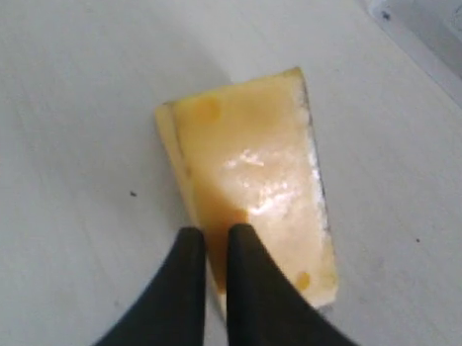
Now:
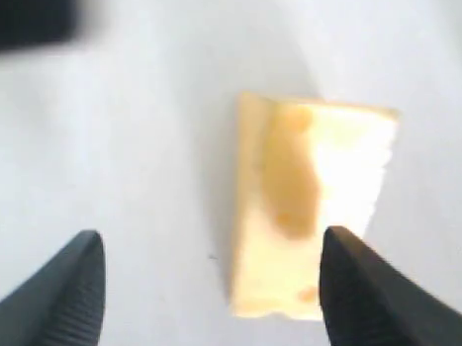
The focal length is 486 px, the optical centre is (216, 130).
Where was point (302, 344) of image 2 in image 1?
hidden
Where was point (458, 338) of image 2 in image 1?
on the gripper
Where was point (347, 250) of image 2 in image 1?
on the gripper
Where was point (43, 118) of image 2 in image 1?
out of view
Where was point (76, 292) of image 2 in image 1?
on the gripper
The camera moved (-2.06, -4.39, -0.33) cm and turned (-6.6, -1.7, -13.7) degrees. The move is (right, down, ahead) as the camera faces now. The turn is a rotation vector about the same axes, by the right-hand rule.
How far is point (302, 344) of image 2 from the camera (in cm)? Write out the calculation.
In image 1: hidden, so can't triangulate
Depth by eye ~ 15.2 cm
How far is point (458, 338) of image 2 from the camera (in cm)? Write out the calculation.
In image 1: it moves with the camera, so can't triangulate
Depth by eye ~ 7.2 cm
